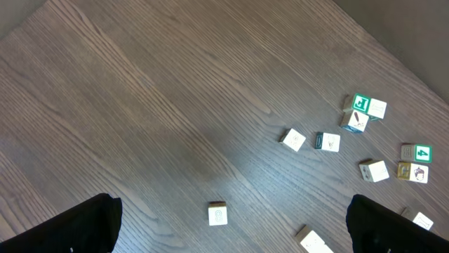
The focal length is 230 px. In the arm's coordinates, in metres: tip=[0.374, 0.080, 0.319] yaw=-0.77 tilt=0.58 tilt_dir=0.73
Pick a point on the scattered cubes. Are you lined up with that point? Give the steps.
Scattered cubes: pixel (329, 141)
Where the gripper would land: (215, 167)
Error right in the picture ~ 0.200 m
Error up in the picture ~ 0.048 m
Picture right, in the arm's axes = (cos(yaw), sin(yaw)) = (cos(-0.77), sin(-0.77)) = (0.718, -0.696)
Picture up, in the arm's axes = (-sin(yaw), cos(yaw)) = (0.696, 0.718)
Move = error right * picture right + error up * picture up = 0.200 * (0.718, -0.696) + 0.048 * (0.696, 0.718) = (0.177, -0.105) m
Target = tip + move = (0.374, 0.080) + (0.177, -0.105) = (0.551, -0.025) m
Distance to move = sqrt(0.177**2 + (-0.105)**2) = 0.206 m
Lined up (within 0.02 m)? 0.206 >= 0.02, so no
